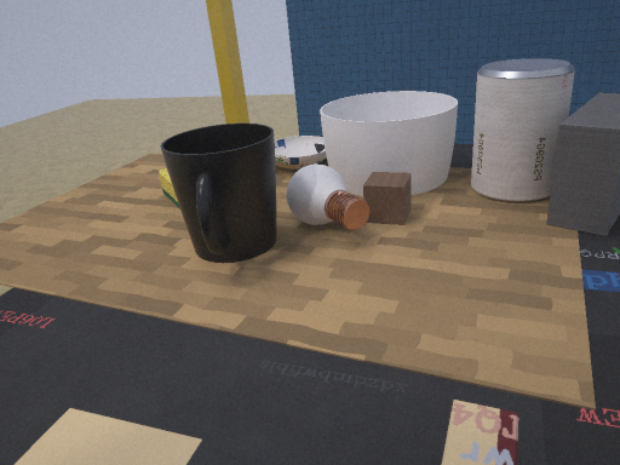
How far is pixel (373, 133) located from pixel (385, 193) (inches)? 2.5 in
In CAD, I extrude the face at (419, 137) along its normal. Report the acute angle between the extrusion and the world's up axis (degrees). 88 degrees
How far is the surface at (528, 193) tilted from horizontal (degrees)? 90 degrees
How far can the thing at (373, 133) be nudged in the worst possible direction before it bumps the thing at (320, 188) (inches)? 1.4 in
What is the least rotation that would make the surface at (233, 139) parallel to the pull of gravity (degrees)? 4 degrees
